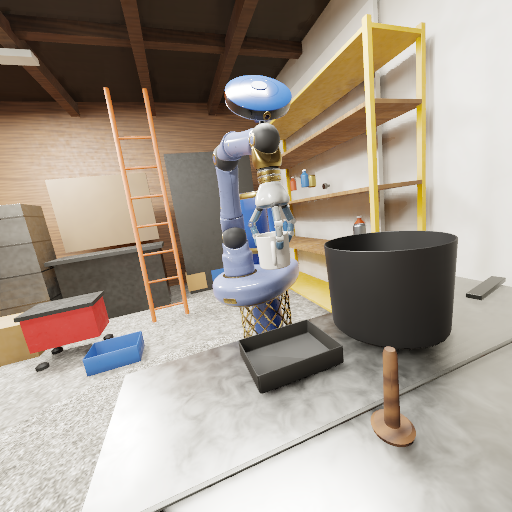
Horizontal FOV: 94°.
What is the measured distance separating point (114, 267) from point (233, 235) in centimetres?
282.3

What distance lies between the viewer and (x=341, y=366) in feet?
2.010

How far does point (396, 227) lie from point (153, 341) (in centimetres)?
264.1

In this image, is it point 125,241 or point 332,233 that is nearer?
point 332,233

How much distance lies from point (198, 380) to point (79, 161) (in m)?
4.495

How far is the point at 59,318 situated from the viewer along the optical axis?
2182 mm

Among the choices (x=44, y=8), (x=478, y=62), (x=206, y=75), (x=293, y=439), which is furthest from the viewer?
(x=206, y=75)

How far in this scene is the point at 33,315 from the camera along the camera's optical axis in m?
2.098

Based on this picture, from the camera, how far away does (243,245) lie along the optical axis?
1.059m

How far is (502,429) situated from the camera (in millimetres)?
406

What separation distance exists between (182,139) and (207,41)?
1.756 meters

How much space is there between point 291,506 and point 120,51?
3.984 meters

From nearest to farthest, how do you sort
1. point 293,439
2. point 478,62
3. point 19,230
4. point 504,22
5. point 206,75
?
point 293,439, point 504,22, point 478,62, point 19,230, point 206,75

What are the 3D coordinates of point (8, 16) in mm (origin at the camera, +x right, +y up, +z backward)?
(-2213, 2142, -2117)

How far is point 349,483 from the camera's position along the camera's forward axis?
35.9 centimetres

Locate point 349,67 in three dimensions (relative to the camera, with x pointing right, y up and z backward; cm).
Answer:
(74.4, 150.0, -188.4)

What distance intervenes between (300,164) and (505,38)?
2213 mm

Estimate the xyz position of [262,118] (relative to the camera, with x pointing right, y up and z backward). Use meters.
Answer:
(0.026, 0.553, -0.952)

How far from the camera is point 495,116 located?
142.8cm

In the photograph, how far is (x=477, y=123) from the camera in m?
1.514

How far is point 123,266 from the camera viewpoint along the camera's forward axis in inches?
126.14

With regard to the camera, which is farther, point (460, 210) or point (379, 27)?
point (460, 210)
